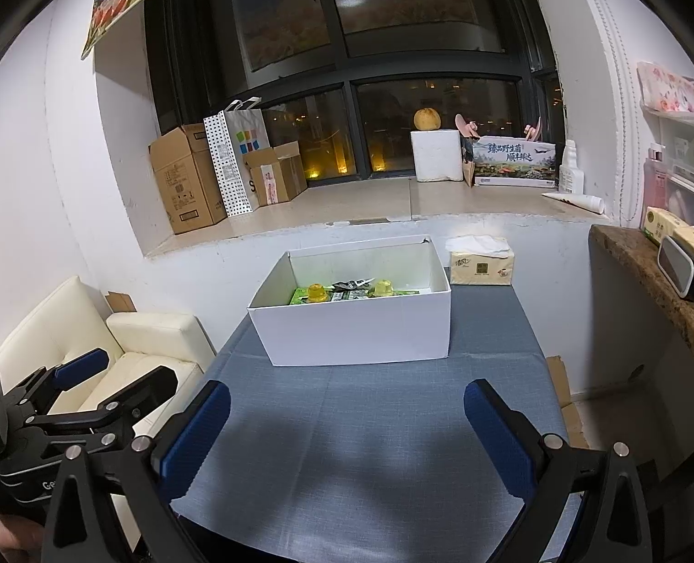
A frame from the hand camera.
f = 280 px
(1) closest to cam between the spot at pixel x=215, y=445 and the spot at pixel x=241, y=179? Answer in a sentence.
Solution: Weighing the spot at pixel x=215, y=445 against the spot at pixel x=241, y=179 for camera distance, the nearer is the spot at pixel x=215, y=445.
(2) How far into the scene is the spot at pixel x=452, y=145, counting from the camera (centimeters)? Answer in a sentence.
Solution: From the viewpoint of this photo, the spot at pixel x=452, y=145 is 79.9 centimetres away.
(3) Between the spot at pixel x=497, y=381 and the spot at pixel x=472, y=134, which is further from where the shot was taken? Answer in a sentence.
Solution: Of the pair the spot at pixel x=472, y=134 and the spot at pixel x=497, y=381, the one farther out is the spot at pixel x=472, y=134.
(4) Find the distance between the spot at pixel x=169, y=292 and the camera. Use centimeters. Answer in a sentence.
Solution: Looking through the camera, the spot at pixel x=169, y=292 is about 88.1 centimetres away.
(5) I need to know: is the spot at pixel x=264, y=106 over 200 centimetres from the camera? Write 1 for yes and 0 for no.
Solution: 0
